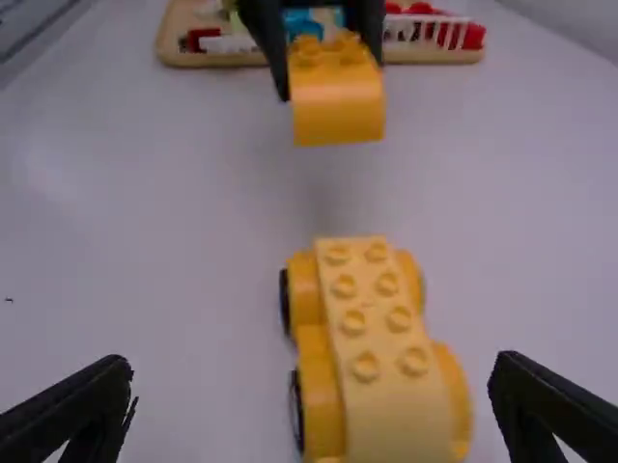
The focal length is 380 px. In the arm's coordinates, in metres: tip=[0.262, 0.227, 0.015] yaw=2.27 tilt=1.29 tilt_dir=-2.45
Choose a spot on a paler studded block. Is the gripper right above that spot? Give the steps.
Paler studded block: at (398, 418)
Spot straight below the gripper: (309, 424)
Error right in the picture ≈ 0.027 m
Error up in the picture ≈ -0.001 m
Picture right, in the arm's axes = (cos(yaw), sin(yaw)) = (cos(2.27), sin(2.27)) = (-0.644, 0.765)
Picture up, in the arm's axes = (-sin(yaw), cos(yaw)) = (-0.765, -0.644)
Move = error right × picture right + error up × picture up = 0.027 × (-0.644, 0.765) + (-0.001) × (-0.765, -0.644) = (-0.017, 0.021) m
New position = tip + move = (0.262, 0.227) + (-0.017, 0.021) = (0.245, 0.248) m
Length of the move = √((-0.017)² + 0.021²) = 0.027 m
Lined up (within 0.02 m)? 0.027 ≥ 0.02, so no
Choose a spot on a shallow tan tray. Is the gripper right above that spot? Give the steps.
Shallow tan tray: at (217, 60)
Spot straight below the gripper: (309, 424)
Error right in the picture ≈ -0.094 m
Error up in the picture ≈ 0.354 m
Picture right, in the arm's axes = (cos(yaw), sin(yaw)) = (cos(2.27), sin(2.27)) = (-0.644, 0.765)
Picture up, in the arm's axes = (-sin(yaw), cos(yaw)) = (-0.765, -0.644)
Move = error right × picture right + error up × picture up = -0.094 × (-0.644, 0.765) + 0.354 × (-0.765, -0.644) = (-0.210, -0.300) m
New position = tip + move = (0.262, 0.227) + (-0.210, -0.300) = (0.052, -0.073) m
Length of the move = √((-0.210)² + (-0.300)²) = 0.366 m
Lined up (within 0.02 m)? 0.366 ≥ 0.02, so no
